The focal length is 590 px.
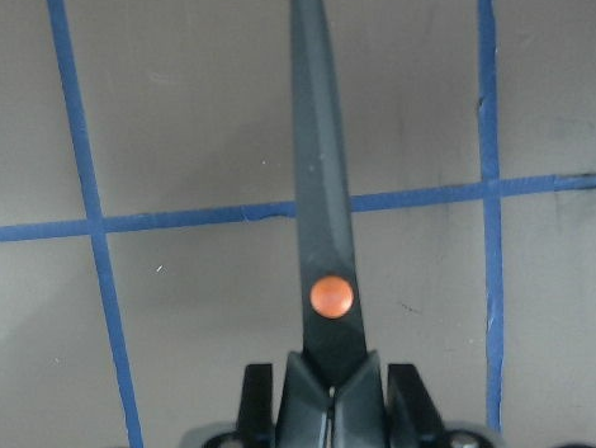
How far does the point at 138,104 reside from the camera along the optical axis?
0.34 metres

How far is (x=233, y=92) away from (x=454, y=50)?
0.13 meters

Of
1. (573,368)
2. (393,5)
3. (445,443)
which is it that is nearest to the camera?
(445,443)

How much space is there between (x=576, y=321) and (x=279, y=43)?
23.9 cm

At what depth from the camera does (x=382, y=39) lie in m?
0.34

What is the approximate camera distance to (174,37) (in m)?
0.34

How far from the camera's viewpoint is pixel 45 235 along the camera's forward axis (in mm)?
359

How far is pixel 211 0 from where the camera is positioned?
0.33 m

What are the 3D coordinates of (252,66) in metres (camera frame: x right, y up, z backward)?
(-0.026, 0.089, -0.337)

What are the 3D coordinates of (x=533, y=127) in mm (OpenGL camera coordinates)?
(134, 55, -341)

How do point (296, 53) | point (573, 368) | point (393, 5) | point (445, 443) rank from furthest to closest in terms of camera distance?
point (573, 368)
point (393, 5)
point (296, 53)
point (445, 443)

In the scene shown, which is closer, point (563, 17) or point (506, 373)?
point (563, 17)

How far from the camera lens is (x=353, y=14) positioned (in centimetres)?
33.4

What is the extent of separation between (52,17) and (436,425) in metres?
0.33

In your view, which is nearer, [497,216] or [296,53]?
[296,53]

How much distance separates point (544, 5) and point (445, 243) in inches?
5.58

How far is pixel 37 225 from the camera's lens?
1.178ft

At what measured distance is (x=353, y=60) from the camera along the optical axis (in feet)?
1.10

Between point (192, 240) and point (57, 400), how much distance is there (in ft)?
0.47

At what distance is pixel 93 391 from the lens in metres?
0.37

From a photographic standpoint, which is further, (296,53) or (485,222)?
(485,222)

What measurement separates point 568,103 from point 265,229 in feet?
0.61

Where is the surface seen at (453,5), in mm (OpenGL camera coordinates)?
(86, 121, -333)
